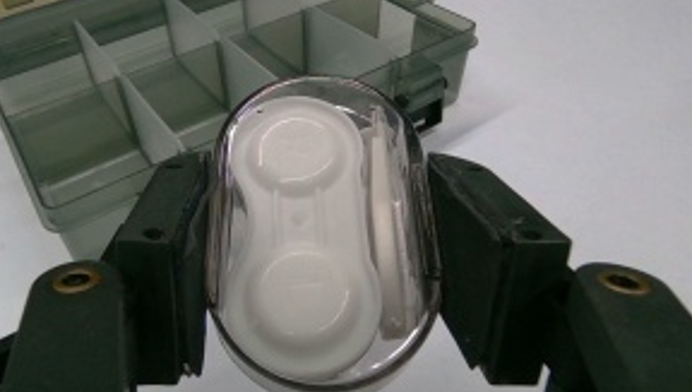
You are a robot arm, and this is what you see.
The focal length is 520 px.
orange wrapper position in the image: no orange wrapper in this image
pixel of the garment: no garment visible
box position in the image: (171, 87)
